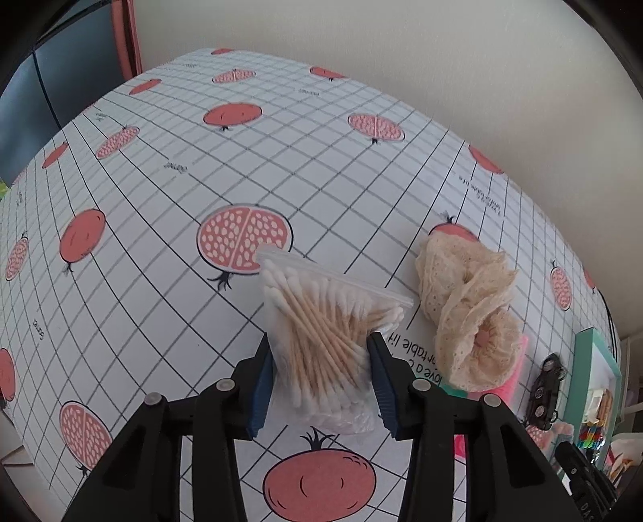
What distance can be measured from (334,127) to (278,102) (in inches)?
3.47

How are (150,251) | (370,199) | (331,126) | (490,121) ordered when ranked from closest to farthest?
(150,251) < (370,199) < (331,126) < (490,121)

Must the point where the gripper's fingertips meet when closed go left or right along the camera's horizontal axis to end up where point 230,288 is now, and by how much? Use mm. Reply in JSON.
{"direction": "left", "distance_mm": 59}

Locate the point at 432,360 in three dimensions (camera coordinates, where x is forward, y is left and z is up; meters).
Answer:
(0.153, -0.078, -0.058)

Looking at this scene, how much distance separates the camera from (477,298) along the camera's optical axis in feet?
0.422

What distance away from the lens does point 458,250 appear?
0.157 metres

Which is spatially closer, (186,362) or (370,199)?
(186,362)

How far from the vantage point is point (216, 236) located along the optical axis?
6.64 inches

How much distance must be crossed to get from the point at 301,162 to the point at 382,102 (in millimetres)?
202

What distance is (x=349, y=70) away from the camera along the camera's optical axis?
359 mm

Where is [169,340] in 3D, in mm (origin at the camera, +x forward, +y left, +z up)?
(135, 98, -41)

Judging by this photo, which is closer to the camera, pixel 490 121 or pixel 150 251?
pixel 150 251

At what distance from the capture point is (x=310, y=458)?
120mm

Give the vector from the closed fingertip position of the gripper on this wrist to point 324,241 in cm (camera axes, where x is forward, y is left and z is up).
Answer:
(4.9, -0.3, 6.0)

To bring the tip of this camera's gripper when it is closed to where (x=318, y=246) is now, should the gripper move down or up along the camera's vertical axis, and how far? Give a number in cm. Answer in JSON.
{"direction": "up", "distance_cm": 5.6}

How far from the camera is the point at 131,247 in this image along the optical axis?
15.5 centimetres

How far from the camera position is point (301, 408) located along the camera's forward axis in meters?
0.108

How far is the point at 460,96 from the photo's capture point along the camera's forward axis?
28.4 centimetres

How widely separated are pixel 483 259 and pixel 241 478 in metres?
0.217

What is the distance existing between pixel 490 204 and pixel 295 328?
27.1 centimetres

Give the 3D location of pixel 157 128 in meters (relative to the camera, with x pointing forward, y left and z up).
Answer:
(0.215, 0.202, 0.183)

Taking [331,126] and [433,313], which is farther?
[331,126]

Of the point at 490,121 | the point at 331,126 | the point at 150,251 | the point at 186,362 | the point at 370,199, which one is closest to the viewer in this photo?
the point at 186,362

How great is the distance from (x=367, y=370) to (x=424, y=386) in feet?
0.124

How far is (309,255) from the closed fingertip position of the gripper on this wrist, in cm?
6.5

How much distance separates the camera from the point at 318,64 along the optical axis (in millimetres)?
372

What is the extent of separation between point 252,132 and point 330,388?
247 mm
